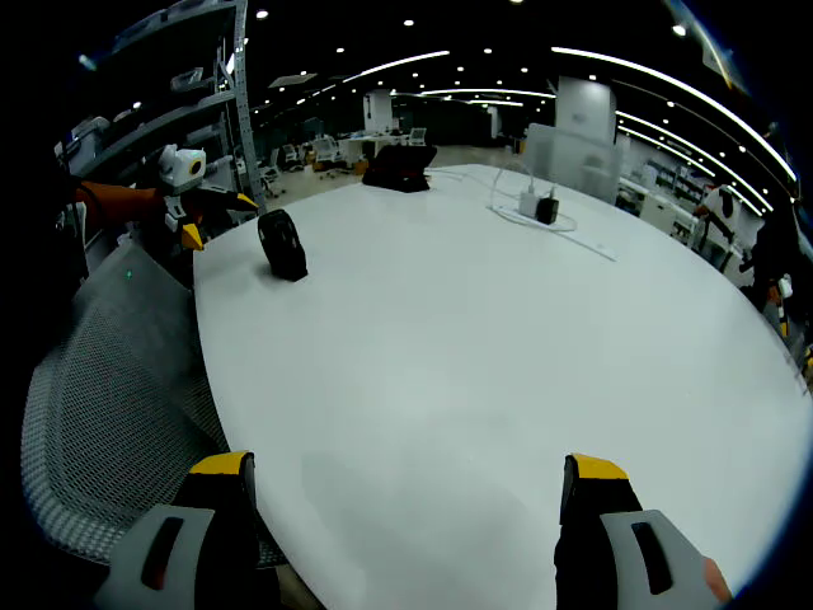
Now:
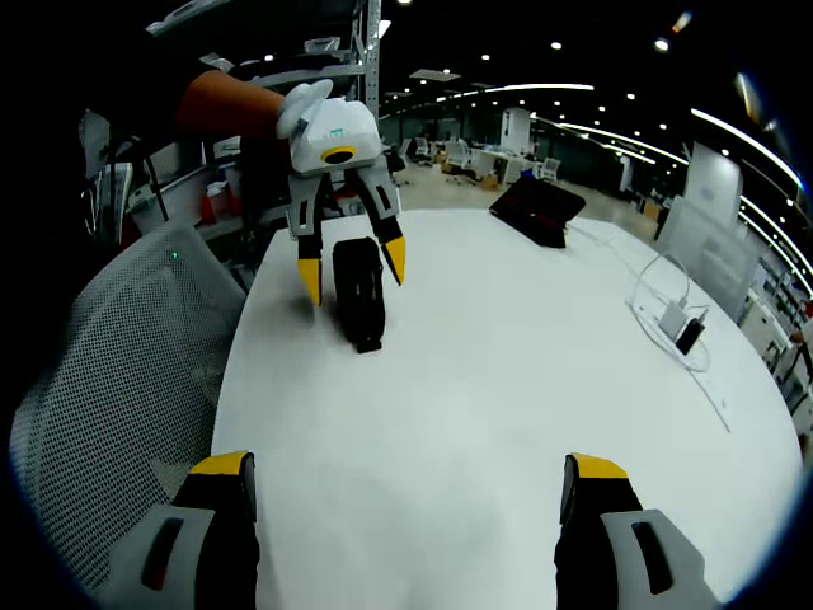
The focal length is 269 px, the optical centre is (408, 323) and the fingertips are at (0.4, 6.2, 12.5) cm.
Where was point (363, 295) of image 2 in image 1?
[288, 241]
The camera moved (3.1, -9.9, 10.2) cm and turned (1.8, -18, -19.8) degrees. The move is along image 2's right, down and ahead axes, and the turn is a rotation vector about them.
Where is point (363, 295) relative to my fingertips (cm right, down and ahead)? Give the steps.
Same point in image 1: (288, 241)
Lens distortion: too large to triangulate
Depth ~ 24.2 cm
Right of the camera = (x - centre x) * depth / focal length = (363 - 408) * 24.2 / 269 = -4.0 cm
Down from the camera = (y - centre y) * depth / focal length = (295 - 323) * 24.2 / 269 = -2.5 cm
From the fingertips = (right, down, depth) - fingertips = (-4.0, -2.5, 24.2) - (0.4, 6.2, 12.5) = (-4.4, -8.7, 11.7) cm
Between the fingers? no
